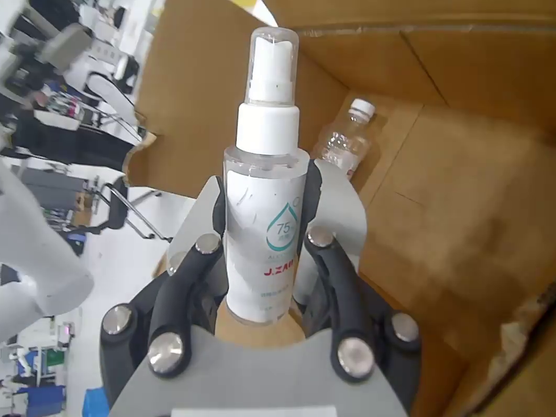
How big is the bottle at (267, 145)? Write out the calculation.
Actual size ≈ 14.0 cm
Opposite edges: (246, 322), (282, 28)
Apparent size = √((282 - 246)² + (322 - 28)²) = 296 px
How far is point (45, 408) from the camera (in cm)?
346.7
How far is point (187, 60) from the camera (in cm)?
25.7
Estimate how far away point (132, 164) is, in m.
0.270
